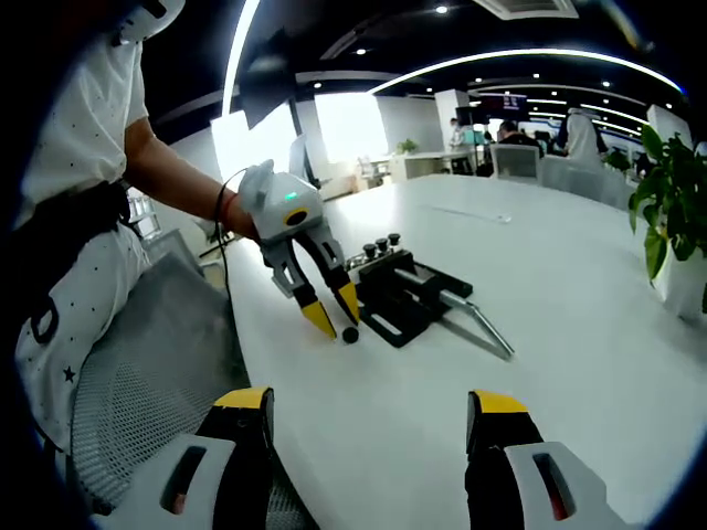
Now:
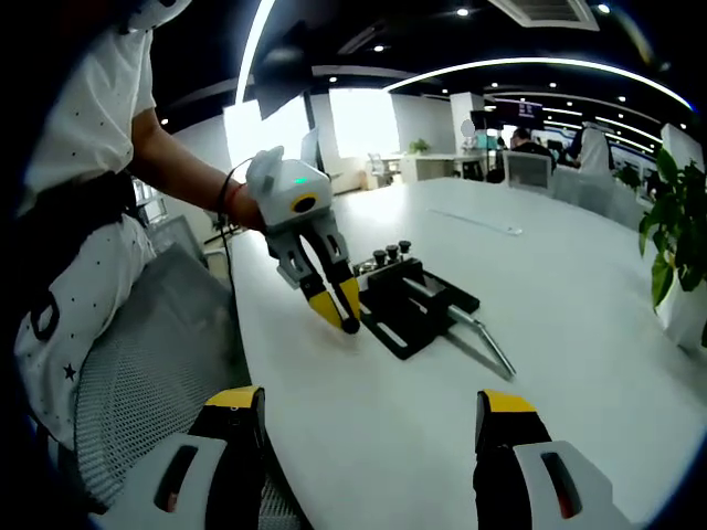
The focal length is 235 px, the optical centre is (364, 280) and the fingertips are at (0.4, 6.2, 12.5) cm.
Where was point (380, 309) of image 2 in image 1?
[373, 301]
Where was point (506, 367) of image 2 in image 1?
[504, 347]
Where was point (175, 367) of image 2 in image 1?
[174, 373]
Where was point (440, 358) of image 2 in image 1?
[435, 344]
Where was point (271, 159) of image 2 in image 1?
[262, 174]
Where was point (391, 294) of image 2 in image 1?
[383, 285]
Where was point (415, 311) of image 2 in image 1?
[408, 301]
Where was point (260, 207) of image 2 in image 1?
[254, 219]
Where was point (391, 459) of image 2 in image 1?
[391, 450]
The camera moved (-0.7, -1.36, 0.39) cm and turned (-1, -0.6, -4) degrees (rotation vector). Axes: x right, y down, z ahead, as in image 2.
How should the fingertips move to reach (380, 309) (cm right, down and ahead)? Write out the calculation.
Match in image 1: (373, 301)
Lens distortion: small
With the camera's turn undone = (373, 301) rotated by (1, 0.6, 4) degrees = (374, 298)
Disparity in y = 298 - 309 = -11 px
Pixels from centre = 298 - 280 = 18 px
Depth = (focal length * move down - pixels from centre * move ahead) / disparity = (235 * (-1.36) - 18 * 0.39) / (-11) = (-319.6 - 7.02) / (-11) = -326.62 / (-11) = 29.7 cm
Right of the camera: about 2.1 cm
Down from the camera: about 3.8 cm
From the fingertips = (right, down, depth) - fingertips = (2.1, 3.8, 29.7) - (0.4, 6.2, 12.5) = (1.7, -2.4, 17.2) cm
Between the fingers? no
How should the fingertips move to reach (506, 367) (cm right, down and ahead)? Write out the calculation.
Match in image 1: (504, 347)
Lens distortion: too large to triangulate
Depth: about 19.1 cm
Right of the camera: about 14.1 cm
Down from the camera: about 8.7 cm
From the fingertips = (right, down, depth) - fingertips = (14.1, 8.7, 19.1) - (0.4, 6.2, 12.5) = (13.7, 2.5, 6.6) cm
Between the fingers? no
